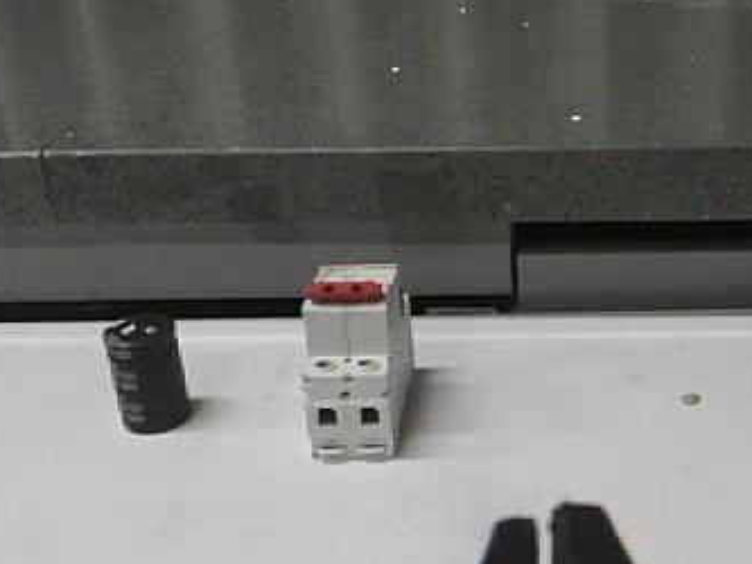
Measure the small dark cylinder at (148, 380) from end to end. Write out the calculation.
Actual span ≈ 5.3 cm
Opposite edges: (134, 316), (160, 433)
Span in pixels = √((160 - 134)² + (433 - 316)²) = 120 px
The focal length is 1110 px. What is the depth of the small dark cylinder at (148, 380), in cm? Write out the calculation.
Distance = focal length · actual span / span in pixels = 1110 · 5.3 / 120 = 49.0 cm
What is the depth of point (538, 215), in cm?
55.3
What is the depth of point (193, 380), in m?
0.537
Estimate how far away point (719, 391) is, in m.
0.515
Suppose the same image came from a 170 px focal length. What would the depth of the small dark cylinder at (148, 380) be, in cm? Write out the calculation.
Distance = focal length · actual span / span in pixels = 170 · 5.3 / 120 = 7.5 cm
